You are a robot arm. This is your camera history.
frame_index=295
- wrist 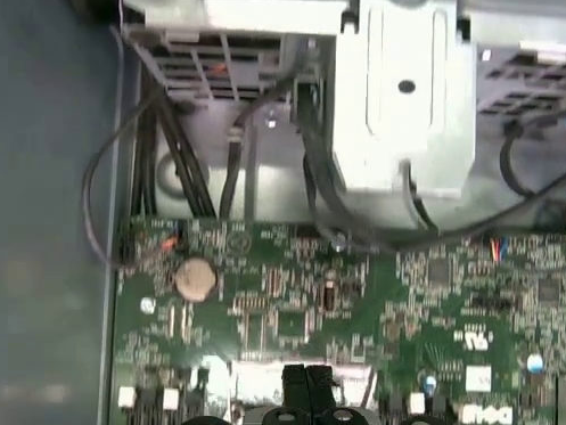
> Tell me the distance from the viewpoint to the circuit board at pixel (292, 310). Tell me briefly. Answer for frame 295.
Depth: 22.8cm.
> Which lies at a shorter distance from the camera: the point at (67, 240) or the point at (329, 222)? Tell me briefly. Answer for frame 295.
the point at (67, 240)
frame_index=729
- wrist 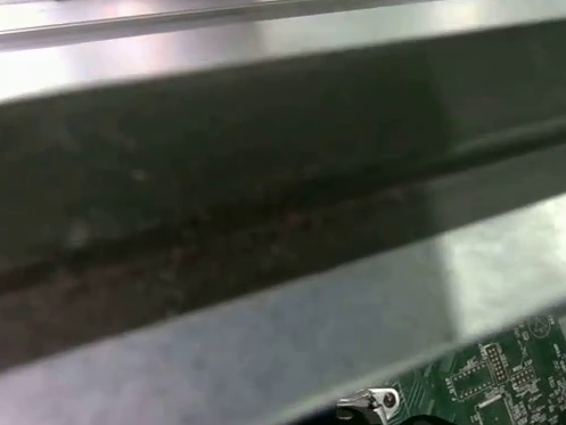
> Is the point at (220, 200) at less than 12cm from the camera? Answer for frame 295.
No.
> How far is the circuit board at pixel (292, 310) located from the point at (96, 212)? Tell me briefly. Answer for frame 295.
~10.5cm
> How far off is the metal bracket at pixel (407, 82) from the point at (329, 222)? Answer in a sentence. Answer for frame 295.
They're about 9.4cm apart.
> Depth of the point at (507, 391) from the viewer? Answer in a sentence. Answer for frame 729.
The depth is 19.6cm.
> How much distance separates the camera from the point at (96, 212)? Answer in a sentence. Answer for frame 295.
The camera is 20.3cm from the point at (96, 212).
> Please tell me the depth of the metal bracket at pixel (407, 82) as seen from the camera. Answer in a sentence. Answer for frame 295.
The camera is 15.1cm from the metal bracket at pixel (407, 82).
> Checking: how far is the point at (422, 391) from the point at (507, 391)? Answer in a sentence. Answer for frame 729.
My estimate is 4.2cm.
